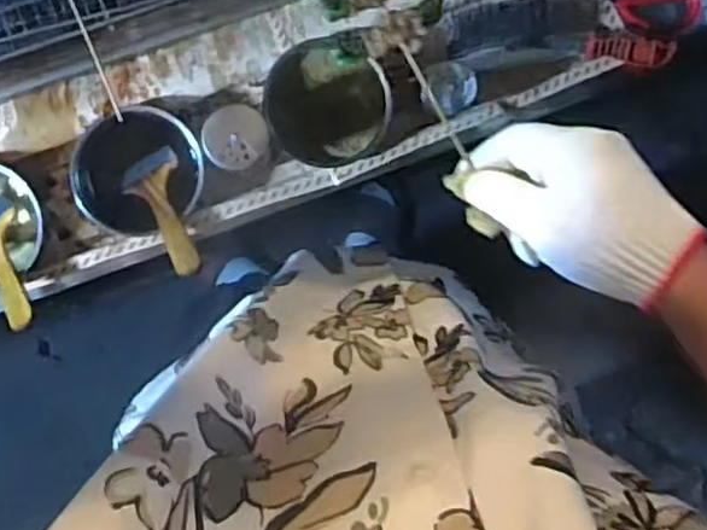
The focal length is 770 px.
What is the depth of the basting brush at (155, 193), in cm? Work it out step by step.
Edges: (153, 152), (180, 276)
True size across the line of sight ≈ 13.2 cm
Size in pixels = √((180 - 153)² + (276 - 152)²) = 127 px
Distance from the camera = focal length · true size / size in pixels = 770 · 13.2 / 127 = 80.0 cm
